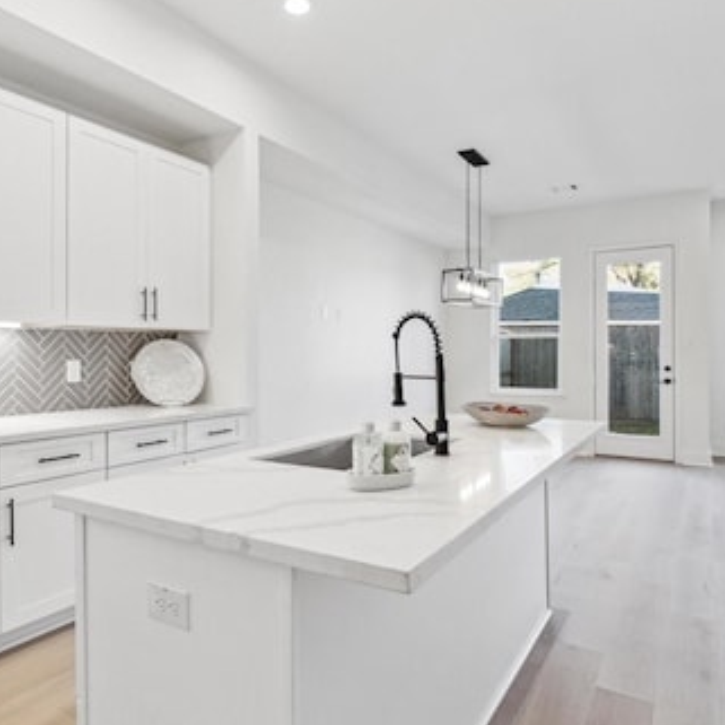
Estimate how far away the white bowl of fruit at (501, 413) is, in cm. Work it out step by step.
Edge pixels: (465, 410), (545, 415)
Actual span ≈ 34.6 cm
Span in pixels = √((545 − 465)² + (415 − 410)²) = 80 px
Focal length ≈ 620 px
Depth = focal length × actual span / span in pixels = 620 × 34.6 / 80 = 268.1 cm
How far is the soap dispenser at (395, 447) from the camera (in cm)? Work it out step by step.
Edge pixels: (396, 420), (397, 473)
Actual span ≈ 13.2 cm
Span in pixels = √((397 − 396)² + (473 − 420)²) = 53 px
Depth = focal length × actual span / span in pixels = 620 × 13.2 / 53 = 154.4 cm
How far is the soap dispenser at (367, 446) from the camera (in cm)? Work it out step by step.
Edge pixels: (367, 422), (366, 476)
Actual span ≈ 13.1 cm
Span in pixels = √((367 − 366)² + (476 − 422)²) = 54 px
Depth = focal length × actual span / span in pixels = 620 × 13.1 / 54 = 150.4 cm
